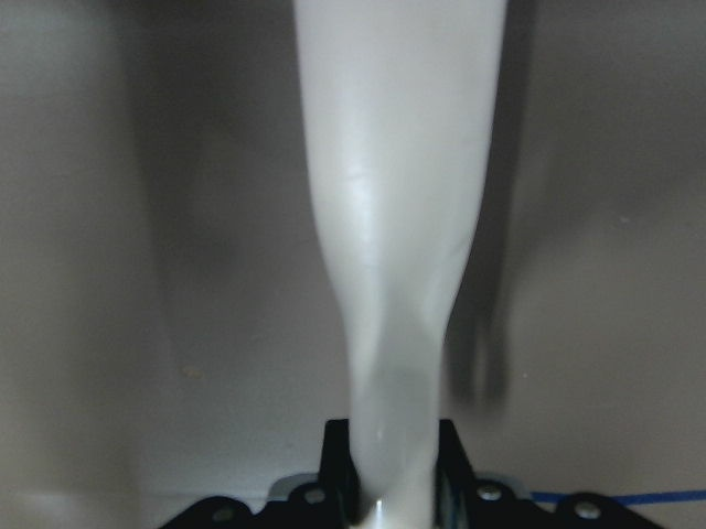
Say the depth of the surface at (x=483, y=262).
Its depth is about 201 millimetres.

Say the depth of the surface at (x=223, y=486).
Its depth is about 287 millimetres.

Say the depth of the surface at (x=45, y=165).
Its depth is about 179 millimetres.

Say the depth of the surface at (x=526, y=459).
Its depth is about 272 millimetres.

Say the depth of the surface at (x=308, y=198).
Its depth is about 186 millimetres.

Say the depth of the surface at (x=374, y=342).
Its depth is about 145 millimetres.

